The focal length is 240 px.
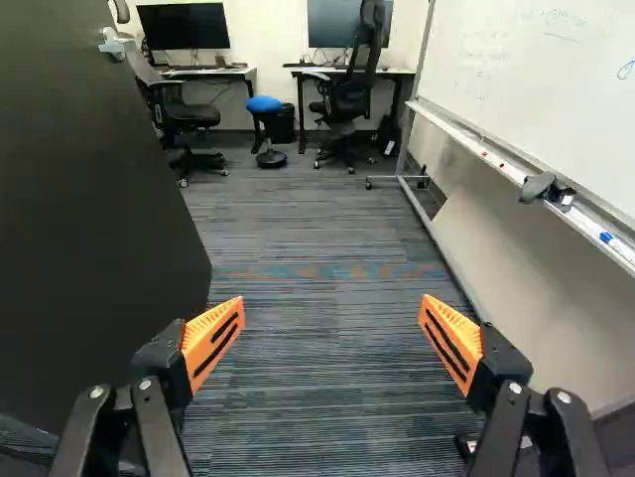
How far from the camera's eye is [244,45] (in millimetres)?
2482

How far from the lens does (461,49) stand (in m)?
1.124

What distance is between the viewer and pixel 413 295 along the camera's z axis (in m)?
1.238

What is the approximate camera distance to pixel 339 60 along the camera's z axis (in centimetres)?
255.3

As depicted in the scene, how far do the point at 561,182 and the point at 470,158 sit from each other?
36.23 inches

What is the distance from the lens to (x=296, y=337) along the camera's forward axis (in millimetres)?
1053

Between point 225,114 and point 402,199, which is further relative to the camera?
point 225,114

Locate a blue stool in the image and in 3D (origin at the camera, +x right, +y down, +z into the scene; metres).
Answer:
(265, 104), at (-0.521, -1.242, 2.021)

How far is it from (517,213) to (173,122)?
2.330m

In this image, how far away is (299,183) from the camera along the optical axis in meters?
2.162

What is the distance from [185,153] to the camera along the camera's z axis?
224.6cm

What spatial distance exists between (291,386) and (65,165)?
903 millimetres

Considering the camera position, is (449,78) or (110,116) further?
(449,78)

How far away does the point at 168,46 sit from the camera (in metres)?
2.313

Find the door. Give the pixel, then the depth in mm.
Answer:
(88, 220), 478 mm

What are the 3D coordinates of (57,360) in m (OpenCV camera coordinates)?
(-0.445, 0.183, 0.376)

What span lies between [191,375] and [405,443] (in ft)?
3.088

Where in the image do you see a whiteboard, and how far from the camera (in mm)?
(527,60), 771 mm

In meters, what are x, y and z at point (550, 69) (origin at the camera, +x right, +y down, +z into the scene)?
(0.686, -0.552, 0.695)

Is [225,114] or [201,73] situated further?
[225,114]
